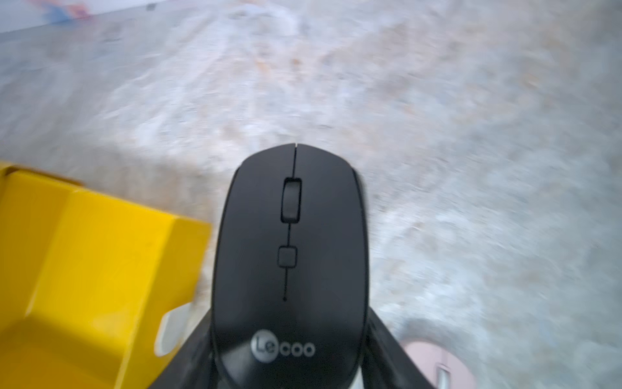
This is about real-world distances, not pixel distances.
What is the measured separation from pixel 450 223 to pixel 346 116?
0.144 m

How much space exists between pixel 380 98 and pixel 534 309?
0.743 feet

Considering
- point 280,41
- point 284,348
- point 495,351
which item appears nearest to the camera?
point 284,348

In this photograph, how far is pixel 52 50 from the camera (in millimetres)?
341

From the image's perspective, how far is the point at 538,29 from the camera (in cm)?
22.8

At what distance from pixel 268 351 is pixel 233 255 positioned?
0.109 feet

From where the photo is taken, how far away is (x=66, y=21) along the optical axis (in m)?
0.352

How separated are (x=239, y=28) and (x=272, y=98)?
0.366 feet

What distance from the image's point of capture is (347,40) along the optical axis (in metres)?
0.259

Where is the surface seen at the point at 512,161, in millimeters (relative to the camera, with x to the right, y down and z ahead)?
(203, -30, 208)

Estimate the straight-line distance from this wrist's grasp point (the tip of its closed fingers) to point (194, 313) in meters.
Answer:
0.187

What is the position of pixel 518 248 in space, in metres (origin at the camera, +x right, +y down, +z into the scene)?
(0.195, 0.044, 0.194)

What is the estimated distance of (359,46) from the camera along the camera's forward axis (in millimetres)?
255

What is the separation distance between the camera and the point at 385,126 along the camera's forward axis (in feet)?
0.762

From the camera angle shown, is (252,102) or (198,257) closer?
(198,257)

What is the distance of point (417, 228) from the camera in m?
0.209

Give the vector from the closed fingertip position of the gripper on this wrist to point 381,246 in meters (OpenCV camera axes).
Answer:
(0.078, -0.004, 0.116)

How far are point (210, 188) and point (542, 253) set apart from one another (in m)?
0.327

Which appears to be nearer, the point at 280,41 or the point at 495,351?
the point at 495,351

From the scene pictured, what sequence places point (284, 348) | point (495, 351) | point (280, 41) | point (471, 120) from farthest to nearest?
point (280, 41) → point (471, 120) → point (495, 351) → point (284, 348)

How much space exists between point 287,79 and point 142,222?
0.233m

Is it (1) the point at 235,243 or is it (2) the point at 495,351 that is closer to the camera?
(1) the point at 235,243

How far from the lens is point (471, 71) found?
0.229 meters

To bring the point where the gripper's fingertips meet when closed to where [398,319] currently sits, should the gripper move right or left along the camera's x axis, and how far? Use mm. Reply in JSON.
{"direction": "right", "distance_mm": 89}

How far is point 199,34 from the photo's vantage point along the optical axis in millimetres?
296

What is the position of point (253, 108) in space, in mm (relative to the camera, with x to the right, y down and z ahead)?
(-56, -96, 261)

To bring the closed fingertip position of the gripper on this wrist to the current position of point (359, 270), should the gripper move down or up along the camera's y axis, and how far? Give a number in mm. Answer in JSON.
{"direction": "up", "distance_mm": 24}
